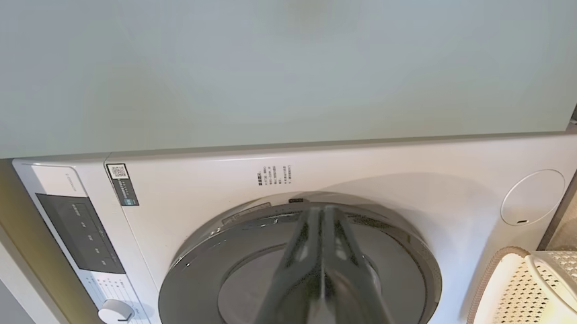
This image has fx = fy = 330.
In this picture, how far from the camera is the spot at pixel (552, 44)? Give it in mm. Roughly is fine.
Around 361 mm
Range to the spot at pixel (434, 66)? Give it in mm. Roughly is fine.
Around 371 mm
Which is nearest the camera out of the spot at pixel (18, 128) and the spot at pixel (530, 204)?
The spot at pixel (18, 128)
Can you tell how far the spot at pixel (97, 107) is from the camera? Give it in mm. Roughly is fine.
Around 383 mm
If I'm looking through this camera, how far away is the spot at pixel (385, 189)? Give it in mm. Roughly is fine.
Around 454 mm
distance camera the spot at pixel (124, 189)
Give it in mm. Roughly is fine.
Around 438 mm
